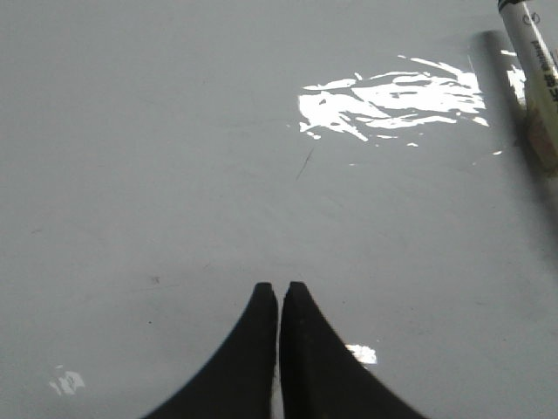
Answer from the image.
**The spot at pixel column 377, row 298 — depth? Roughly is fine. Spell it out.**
eighteen centimetres

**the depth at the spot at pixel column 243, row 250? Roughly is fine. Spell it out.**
nineteen centimetres

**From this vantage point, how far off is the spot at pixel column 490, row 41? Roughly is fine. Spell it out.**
twenty-two centimetres

